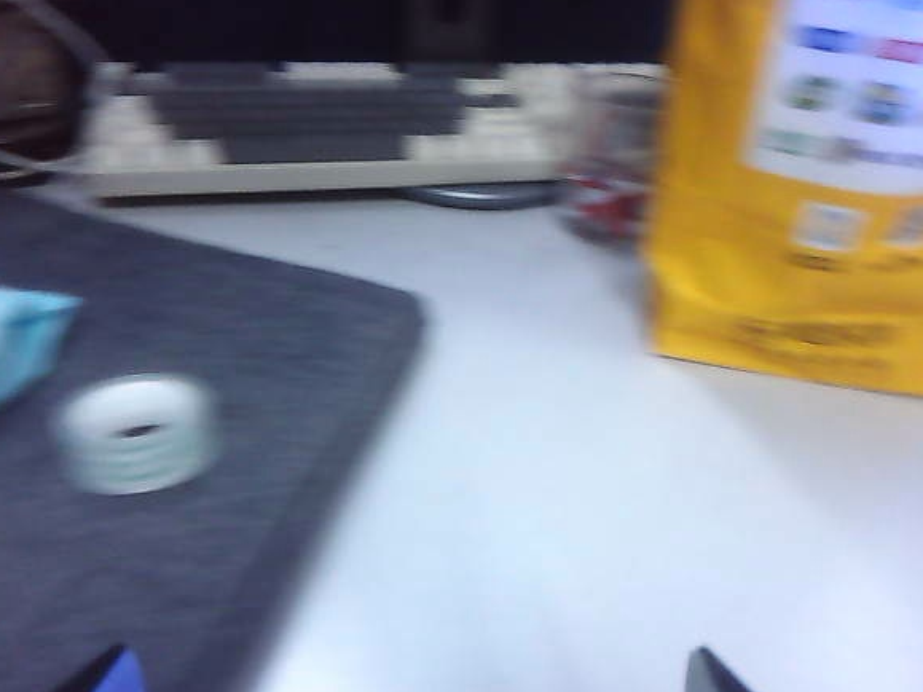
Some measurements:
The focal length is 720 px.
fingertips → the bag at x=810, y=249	11.1 in
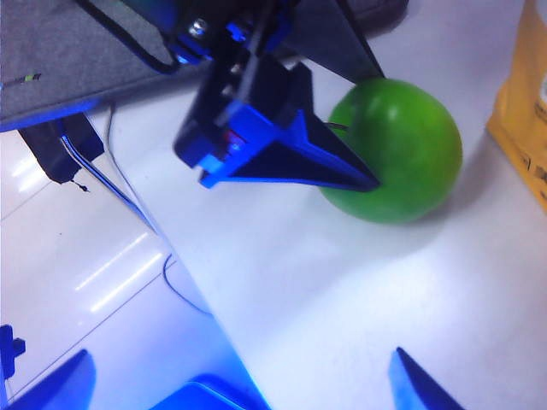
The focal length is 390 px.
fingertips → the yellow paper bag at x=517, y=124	7.6 in
